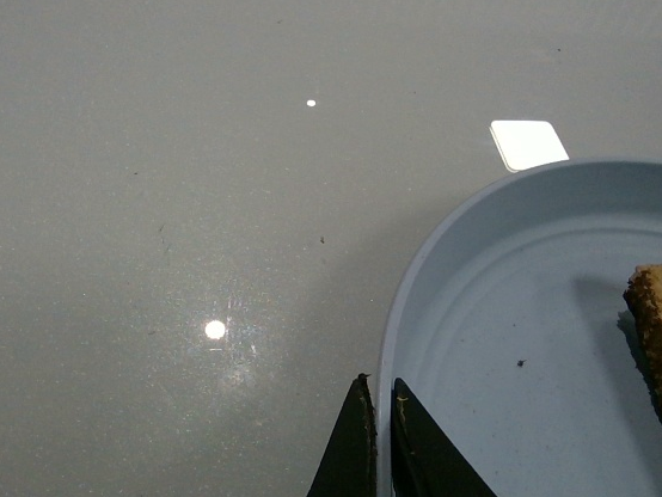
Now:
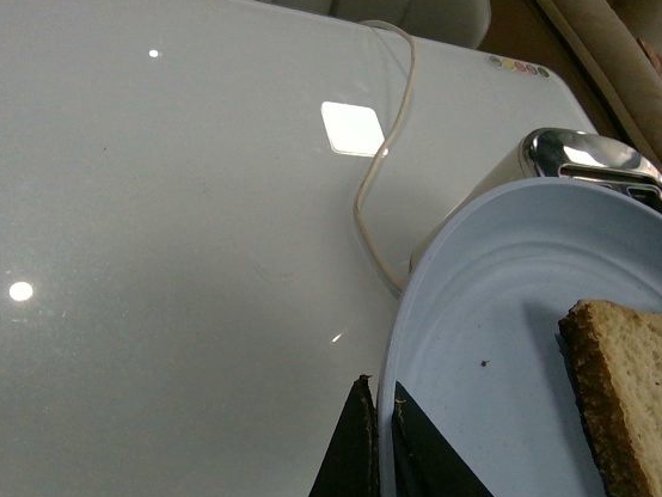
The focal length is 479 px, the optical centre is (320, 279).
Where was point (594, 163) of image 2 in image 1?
out of view
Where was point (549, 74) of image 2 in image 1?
out of view
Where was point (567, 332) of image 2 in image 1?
moved
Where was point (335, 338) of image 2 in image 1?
out of view
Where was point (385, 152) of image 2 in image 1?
out of view
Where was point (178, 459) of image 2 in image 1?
out of view
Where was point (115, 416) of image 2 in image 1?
out of view
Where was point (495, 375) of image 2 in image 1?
moved
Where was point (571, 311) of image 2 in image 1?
moved
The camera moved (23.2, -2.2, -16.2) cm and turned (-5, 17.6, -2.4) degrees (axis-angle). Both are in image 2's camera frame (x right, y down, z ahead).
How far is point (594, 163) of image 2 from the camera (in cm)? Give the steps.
In image 1: out of view, so can't triangulate
Depth: about 34.4 cm
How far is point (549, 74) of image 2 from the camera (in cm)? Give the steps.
In image 1: out of view, so can't triangulate
Depth: about 82.2 cm
